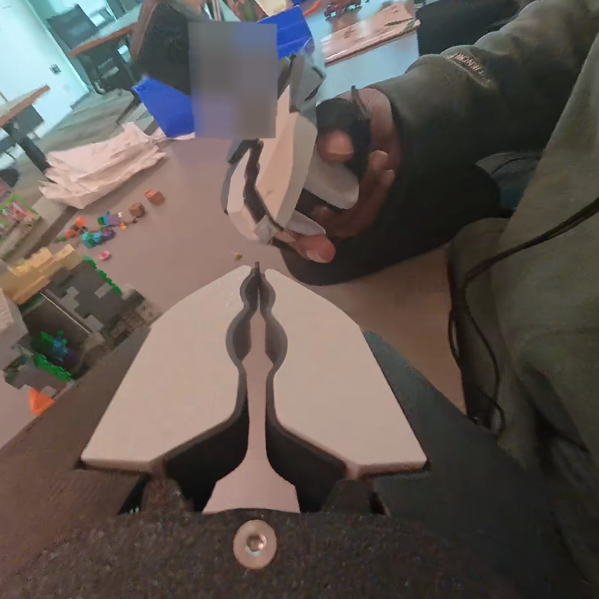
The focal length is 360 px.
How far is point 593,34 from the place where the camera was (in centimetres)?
27.1

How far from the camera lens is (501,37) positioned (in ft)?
0.94

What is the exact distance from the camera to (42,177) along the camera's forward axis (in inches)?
123.07

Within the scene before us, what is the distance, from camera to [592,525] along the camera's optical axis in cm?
15.2

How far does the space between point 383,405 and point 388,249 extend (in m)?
0.23

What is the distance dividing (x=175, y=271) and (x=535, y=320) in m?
0.33

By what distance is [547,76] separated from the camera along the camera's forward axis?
0.29 metres

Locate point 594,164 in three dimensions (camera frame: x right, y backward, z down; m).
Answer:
(0.145, -0.197, -0.068)

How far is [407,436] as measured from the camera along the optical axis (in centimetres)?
7.1

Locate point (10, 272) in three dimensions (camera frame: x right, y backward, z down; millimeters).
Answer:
(-243, -272, -23)

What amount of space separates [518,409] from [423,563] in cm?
16.2

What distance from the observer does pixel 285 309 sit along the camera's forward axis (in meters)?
0.10

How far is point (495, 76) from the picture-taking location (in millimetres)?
283

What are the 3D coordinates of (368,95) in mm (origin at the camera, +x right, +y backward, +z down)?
(45, -250, -139)

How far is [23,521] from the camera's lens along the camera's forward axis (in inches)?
1.97
